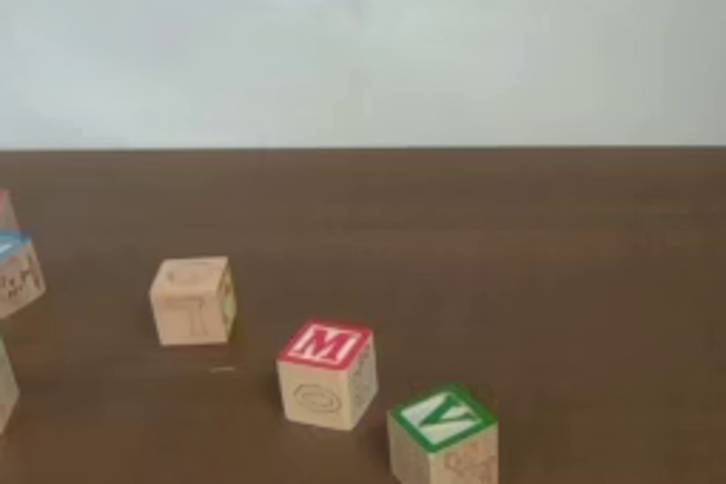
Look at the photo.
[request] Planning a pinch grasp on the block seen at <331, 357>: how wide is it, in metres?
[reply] 0.038 m
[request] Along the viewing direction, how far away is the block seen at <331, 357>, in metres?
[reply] 0.370 m
